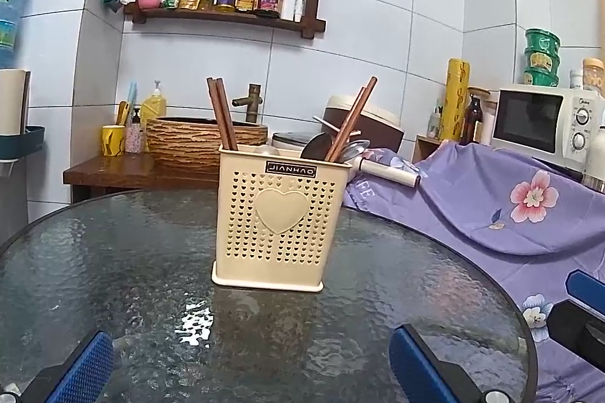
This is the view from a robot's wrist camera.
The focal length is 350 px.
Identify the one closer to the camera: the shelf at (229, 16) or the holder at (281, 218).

holder

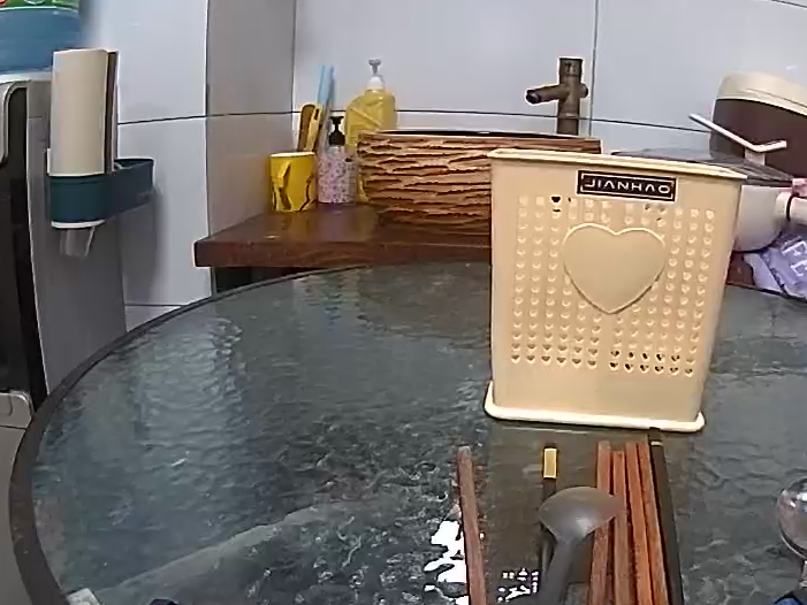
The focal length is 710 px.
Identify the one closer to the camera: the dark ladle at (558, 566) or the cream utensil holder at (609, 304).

dark ladle

